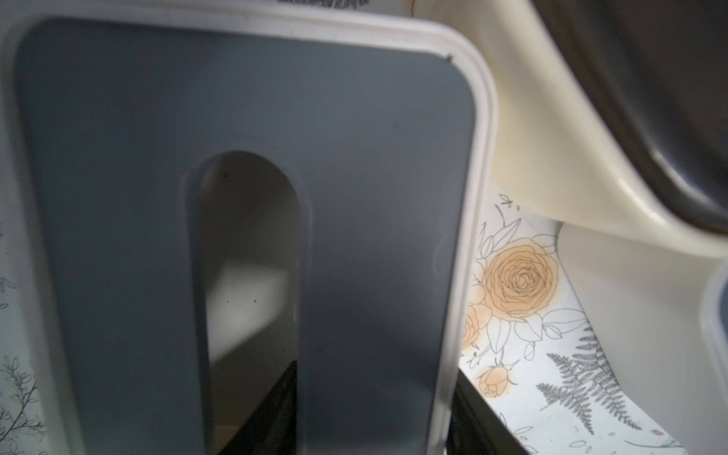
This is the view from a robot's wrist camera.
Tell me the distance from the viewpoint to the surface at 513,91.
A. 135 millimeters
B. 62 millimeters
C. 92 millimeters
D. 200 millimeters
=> B.
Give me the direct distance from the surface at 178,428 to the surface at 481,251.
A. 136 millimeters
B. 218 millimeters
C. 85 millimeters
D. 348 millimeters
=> A.
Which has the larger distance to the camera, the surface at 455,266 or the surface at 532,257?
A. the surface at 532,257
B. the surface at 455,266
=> A.
